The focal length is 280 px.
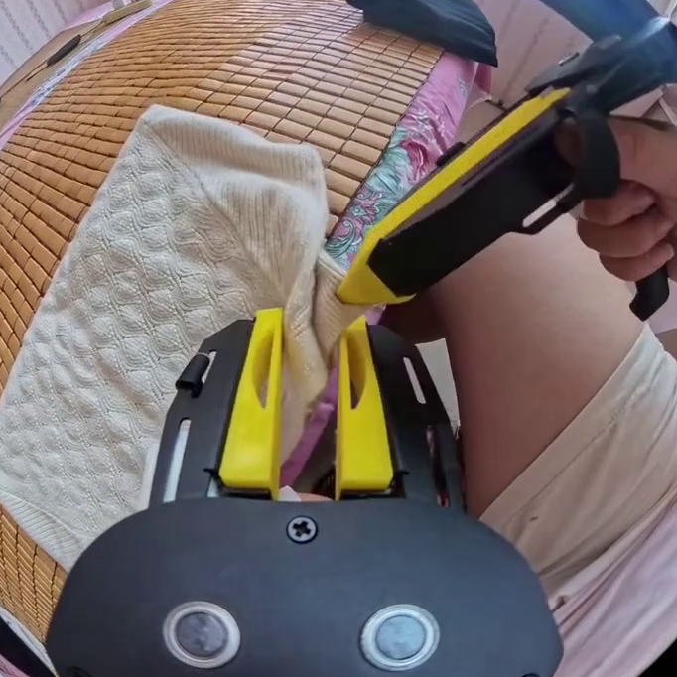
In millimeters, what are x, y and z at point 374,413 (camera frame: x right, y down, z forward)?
(11, 22, 82)

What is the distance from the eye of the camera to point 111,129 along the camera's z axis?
276 millimetres

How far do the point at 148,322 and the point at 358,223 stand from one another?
243mm

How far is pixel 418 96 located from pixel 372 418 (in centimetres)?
46.1

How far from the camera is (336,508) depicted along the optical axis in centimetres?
5.4

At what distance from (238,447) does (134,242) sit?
276mm

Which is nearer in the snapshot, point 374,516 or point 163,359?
point 374,516

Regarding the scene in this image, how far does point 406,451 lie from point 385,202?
0.293 metres

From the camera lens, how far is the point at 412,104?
1.017ft

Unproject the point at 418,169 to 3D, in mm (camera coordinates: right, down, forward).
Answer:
(107, -212, 311)

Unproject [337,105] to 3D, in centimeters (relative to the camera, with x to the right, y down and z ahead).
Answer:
(0.5, -31.4, 29.9)

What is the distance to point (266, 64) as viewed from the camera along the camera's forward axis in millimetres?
310

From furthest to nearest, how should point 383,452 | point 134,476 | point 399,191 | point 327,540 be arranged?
point 399,191
point 134,476
point 383,452
point 327,540

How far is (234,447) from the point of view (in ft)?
0.225

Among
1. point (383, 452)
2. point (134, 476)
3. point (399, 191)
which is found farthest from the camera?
point (399, 191)

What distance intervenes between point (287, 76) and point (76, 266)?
403 millimetres

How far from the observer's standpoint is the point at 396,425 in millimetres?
79

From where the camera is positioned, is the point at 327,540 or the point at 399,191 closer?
the point at 327,540

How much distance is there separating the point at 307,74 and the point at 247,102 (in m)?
0.113

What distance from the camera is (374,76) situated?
0.314 metres

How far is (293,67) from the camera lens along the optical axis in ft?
1.017

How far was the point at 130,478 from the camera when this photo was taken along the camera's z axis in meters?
0.216

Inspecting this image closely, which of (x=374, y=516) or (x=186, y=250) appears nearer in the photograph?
(x=374, y=516)
